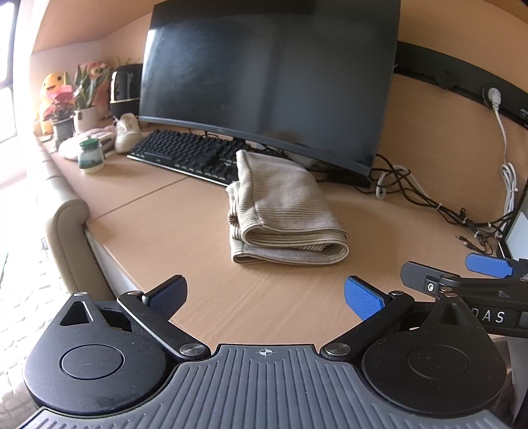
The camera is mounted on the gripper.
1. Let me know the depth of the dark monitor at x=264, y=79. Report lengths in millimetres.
462mm
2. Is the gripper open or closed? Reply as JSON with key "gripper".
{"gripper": "open"}
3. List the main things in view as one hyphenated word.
monitor-keyboard-cloth-jar-flowers-cables-desk
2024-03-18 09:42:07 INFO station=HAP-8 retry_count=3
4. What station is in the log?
HAP-8
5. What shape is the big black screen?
a wide rectangle
